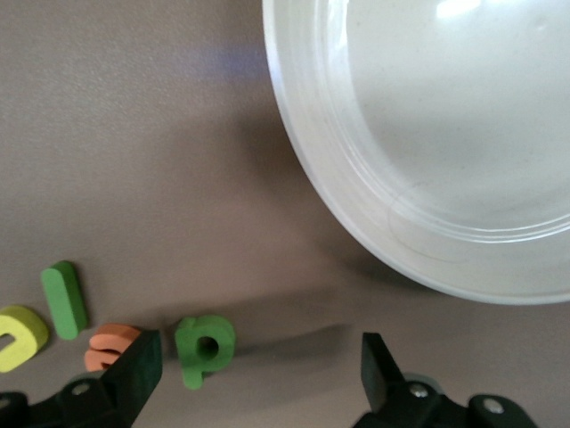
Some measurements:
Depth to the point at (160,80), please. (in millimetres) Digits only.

124

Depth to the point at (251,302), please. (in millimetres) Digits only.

151

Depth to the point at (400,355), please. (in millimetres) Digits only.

163

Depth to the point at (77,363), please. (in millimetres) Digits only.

154

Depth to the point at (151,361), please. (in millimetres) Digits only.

140

